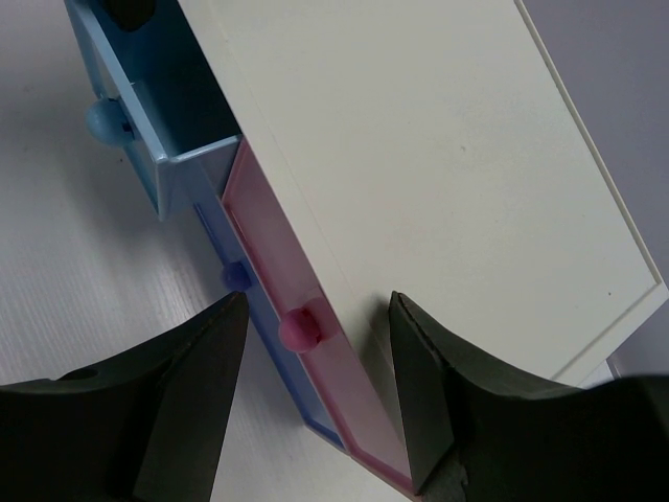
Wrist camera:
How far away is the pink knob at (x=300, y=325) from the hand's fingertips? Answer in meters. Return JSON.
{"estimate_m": 0.025}
